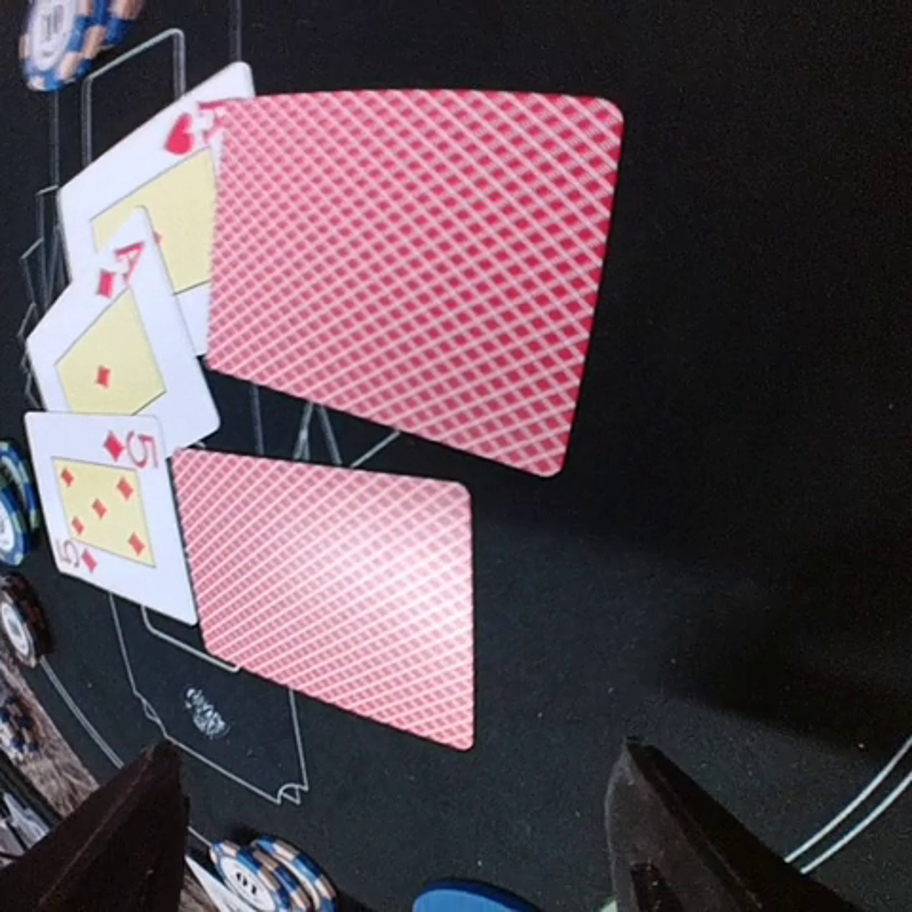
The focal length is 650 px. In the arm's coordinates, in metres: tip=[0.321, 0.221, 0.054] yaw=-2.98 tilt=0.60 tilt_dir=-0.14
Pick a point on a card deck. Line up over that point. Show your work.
Card deck: pixel (329, 570)
Going straight down, the gripper lands at: (503, 670)
Offset right in the image ≈ -0.043 m
Offset up in the image ≈ 0.011 m
Image right, in the arm's axes = (cos(yaw), sin(yaw)) = (cos(-2.98), sin(-2.98)) = (-0.987, -0.161)
Image up, in the arm's axes = (-sin(yaw), cos(yaw)) = (0.161, -0.987)
Move = offset right × image right + offset up × image up = -0.043 × (-0.987, -0.161) + 0.011 × (0.161, -0.987) = (0.044, -0.004) m
Goal = tip + move = (0.321, 0.221) + (0.044, -0.004) = (0.365, 0.217) m
Length of the move = √(0.044² + (-0.004)²) = 0.044 m
Lined up before moving (within 0.02 m)? 0.044 ≥ 0.02, so no
